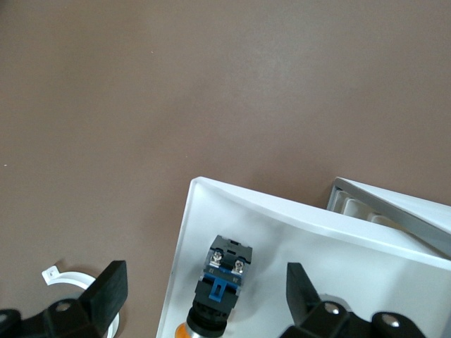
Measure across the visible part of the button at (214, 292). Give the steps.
True size ≈ 2.9 cm
Opposite edges: (196, 285), (236, 302)
Size in the image = √((236 - 196)² + (302 - 285)²) = 43 px
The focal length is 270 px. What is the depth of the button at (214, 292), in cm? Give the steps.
Distance = focal length × true size / size in the image = 270 × 2.9 / 43 = 18.2 cm
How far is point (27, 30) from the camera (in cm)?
43.6
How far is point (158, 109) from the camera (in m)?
0.425
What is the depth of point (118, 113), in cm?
43.4
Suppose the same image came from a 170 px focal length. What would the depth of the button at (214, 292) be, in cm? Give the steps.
Distance = focal length × true size / size in the image = 170 × 2.9 / 43 = 11.5 cm
